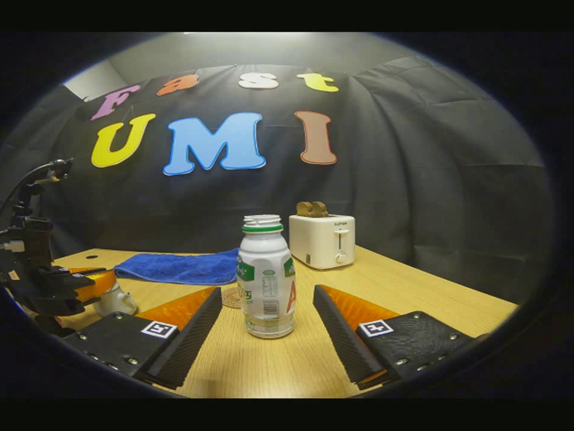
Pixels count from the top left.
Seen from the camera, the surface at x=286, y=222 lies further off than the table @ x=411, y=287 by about fourteen inches.
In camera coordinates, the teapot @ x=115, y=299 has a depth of six inches.
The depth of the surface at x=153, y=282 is twelve inches.
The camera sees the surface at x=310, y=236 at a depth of seventeen inches.
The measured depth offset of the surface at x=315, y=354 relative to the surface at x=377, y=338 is four inches.
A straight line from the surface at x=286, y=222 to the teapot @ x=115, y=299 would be twenty-one inches long.
